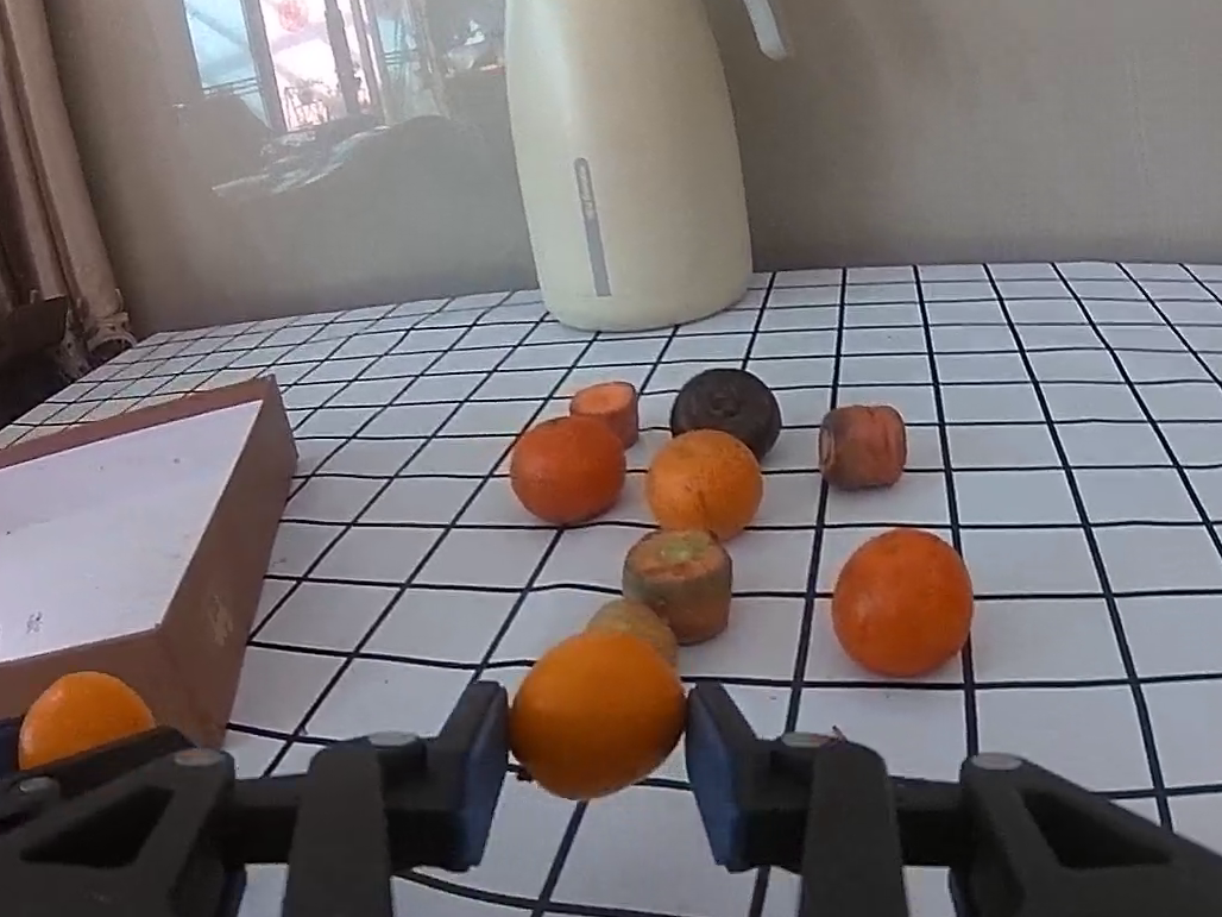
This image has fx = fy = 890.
Q: please estimate depth for the cream thermos jug
A. 0.243 metres B. 0.436 metres
A: B.
Q: In the actual world, the dark fruit @ (722,401) is how far from the box @ (114,546)?
A. 1.221 metres B. 0.583 metres C. 2.559 metres D. 0.278 metres
A: D.
Q: What's the actual width across the orange @ (596,717)?
A. 0.106 metres B. 0.013 metres C. 0.053 metres D. 0.026 metres
A: D.
Q: checking depth order, the box or the orange @ (596,717) nearer the camera?
A. the box B. the orange
A: B.
